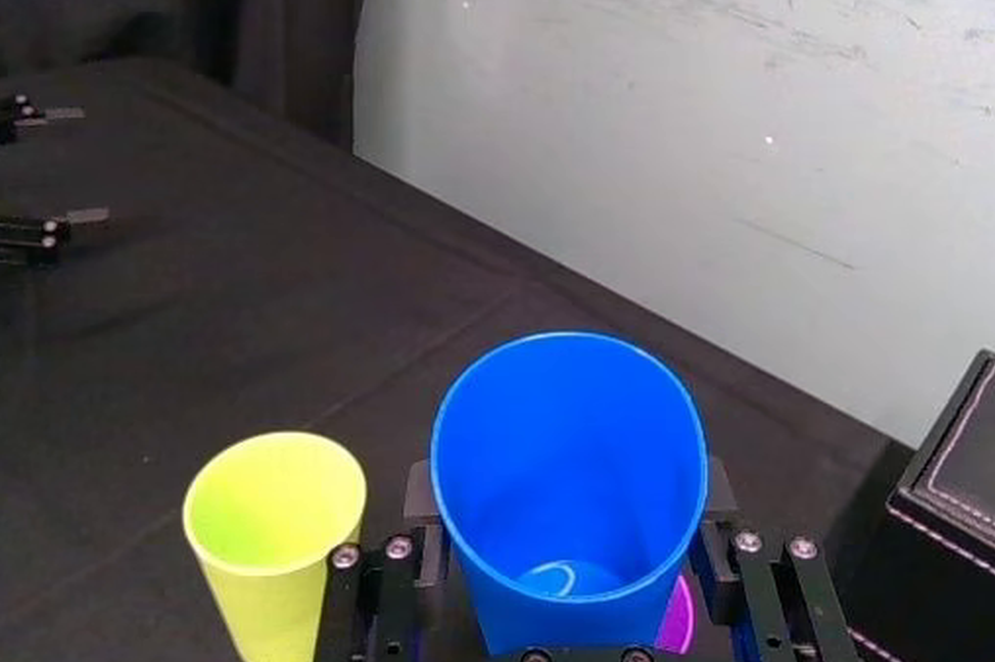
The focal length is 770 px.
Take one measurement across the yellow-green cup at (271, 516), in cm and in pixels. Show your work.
Real size ≈ 7.9 cm
Edge pixels: (229, 636), (302, 431)
Size in the image = √((302 - 229)² + (636 - 431)²) = 218 px
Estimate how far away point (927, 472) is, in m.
0.301
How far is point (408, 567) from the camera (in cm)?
15.0
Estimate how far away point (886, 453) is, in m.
0.442
